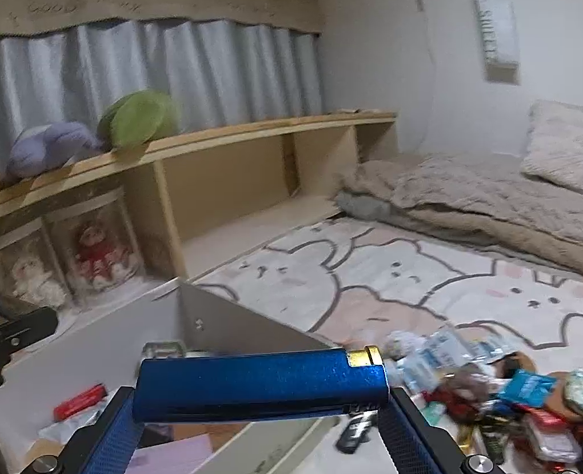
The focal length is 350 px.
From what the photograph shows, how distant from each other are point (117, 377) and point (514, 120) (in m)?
1.336

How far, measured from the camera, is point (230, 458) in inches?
8.67

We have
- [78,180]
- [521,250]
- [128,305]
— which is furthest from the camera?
[521,250]

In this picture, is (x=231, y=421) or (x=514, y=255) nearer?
(x=231, y=421)

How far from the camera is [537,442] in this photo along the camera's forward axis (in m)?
0.255

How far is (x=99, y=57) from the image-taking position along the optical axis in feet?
2.405

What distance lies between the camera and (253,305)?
0.622 metres

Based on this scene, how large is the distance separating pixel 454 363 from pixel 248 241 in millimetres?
577

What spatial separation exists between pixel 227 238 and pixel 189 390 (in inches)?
32.32

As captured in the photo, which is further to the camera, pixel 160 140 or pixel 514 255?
pixel 514 255

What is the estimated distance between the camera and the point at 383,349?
18.40 inches

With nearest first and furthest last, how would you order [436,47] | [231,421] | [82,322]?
1. [231,421]
2. [82,322]
3. [436,47]

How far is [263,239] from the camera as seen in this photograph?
85.8 cm

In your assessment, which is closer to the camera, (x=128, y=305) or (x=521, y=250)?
(x=128, y=305)

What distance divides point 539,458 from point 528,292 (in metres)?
0.427

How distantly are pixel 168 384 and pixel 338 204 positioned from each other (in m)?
1.002

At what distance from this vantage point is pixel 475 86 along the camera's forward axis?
1.067 metres

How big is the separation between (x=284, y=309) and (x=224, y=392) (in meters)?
0.517

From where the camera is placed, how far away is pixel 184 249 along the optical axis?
870mm

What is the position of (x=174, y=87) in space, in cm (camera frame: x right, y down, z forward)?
(-33.2, -45.7, 94.7)

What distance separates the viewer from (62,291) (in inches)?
22.06

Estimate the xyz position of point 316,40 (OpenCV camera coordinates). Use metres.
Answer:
(0.126, -0.879, 1.392)

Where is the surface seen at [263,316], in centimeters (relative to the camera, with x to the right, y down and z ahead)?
(-3.0, 8.6, 37.5)
